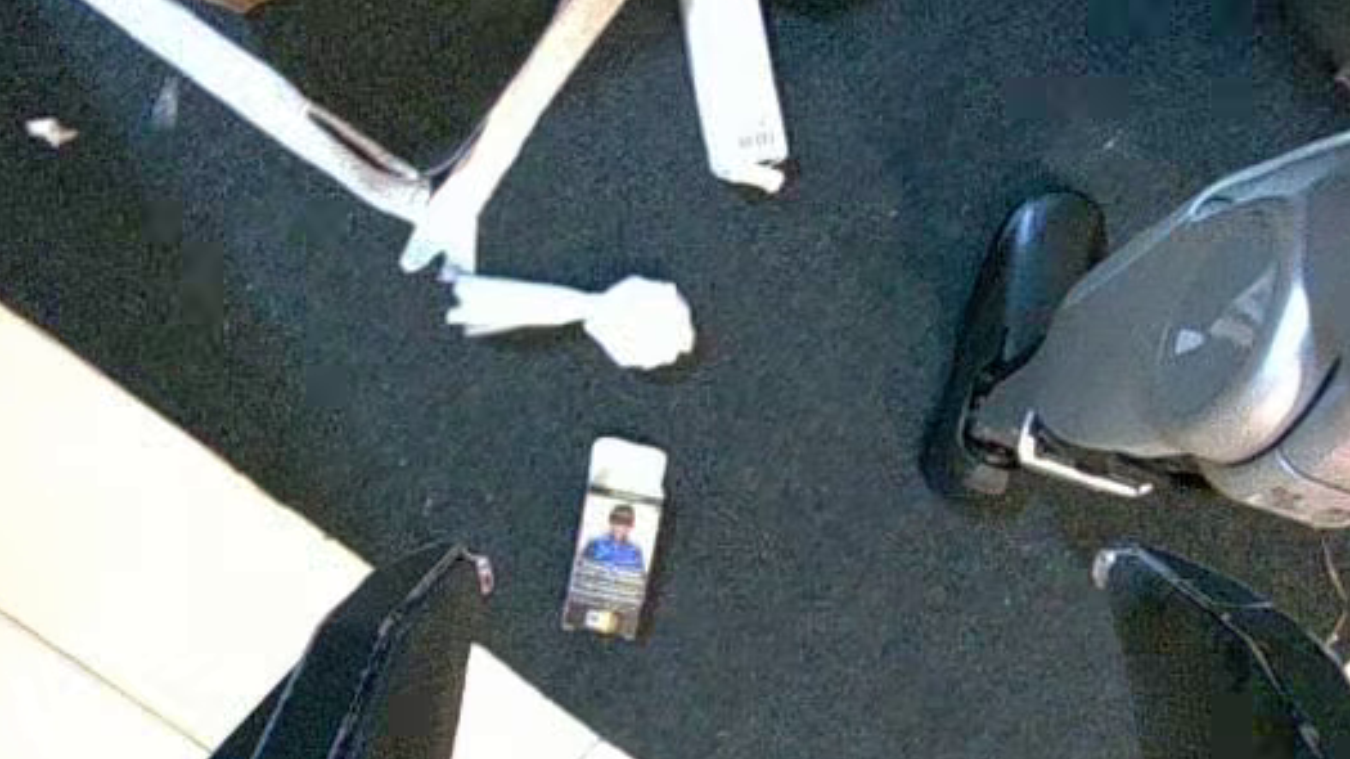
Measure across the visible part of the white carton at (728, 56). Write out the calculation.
Real span ~ 4.7 cm
Edge pixels: (686, 65), (770, 49)
Apparent span = sqrt((770 - 686)**2 + (65 - 49)**2) = 86 px
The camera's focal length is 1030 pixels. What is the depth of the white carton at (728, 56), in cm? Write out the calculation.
Depth = focal length * real span / apparent span = 1030 * 4.7 / 86 = 56.3 cm
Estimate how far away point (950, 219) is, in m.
0.616
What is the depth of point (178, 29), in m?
0.578
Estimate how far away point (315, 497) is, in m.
0.647
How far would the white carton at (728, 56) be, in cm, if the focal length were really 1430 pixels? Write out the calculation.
Depth = focal length * real span / apparent span = 1430 * 4.7 / 86 = 78.2 cm
